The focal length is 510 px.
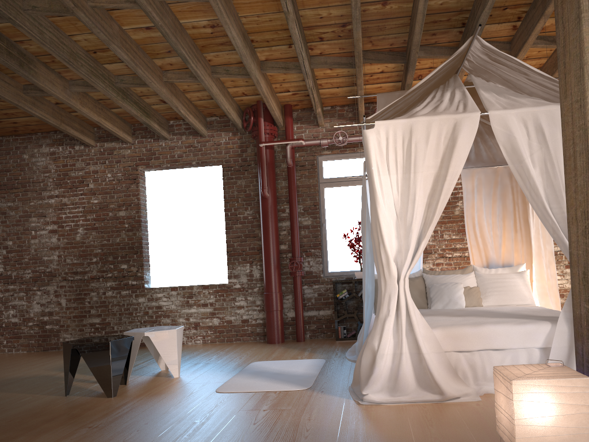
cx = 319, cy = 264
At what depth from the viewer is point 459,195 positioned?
23.7 ft

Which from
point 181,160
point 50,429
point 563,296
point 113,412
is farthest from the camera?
point 181,160

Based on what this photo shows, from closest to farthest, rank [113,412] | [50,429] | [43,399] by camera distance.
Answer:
[50,429] < [113,412] < [43,399]

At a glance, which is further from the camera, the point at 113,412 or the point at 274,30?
the point at 274,30

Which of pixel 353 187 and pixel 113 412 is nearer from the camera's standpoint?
pixel 113 412

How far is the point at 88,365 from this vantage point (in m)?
4.37

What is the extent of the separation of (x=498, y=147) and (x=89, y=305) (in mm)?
6190

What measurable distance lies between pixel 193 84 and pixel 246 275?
2.72 metres

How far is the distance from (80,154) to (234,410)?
18.9 feet

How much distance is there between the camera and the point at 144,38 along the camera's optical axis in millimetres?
5235

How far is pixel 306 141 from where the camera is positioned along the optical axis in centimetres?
704

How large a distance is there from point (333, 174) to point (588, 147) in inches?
218

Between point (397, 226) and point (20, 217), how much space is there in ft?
21.6

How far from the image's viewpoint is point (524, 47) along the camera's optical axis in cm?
531

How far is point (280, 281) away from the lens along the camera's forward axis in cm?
725

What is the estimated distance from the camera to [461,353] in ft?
12.8

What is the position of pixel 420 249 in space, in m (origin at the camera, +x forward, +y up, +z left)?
(3.80, 0.12, -0.76)

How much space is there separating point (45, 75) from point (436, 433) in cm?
555

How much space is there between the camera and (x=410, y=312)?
12.5 feet

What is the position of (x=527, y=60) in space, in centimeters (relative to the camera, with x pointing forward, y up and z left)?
(624, 251, -254)

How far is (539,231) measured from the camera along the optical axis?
5.36m

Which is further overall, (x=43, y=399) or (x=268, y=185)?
(x=268, y=185)

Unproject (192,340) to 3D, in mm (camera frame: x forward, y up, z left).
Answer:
(7588, -1137, 1891)
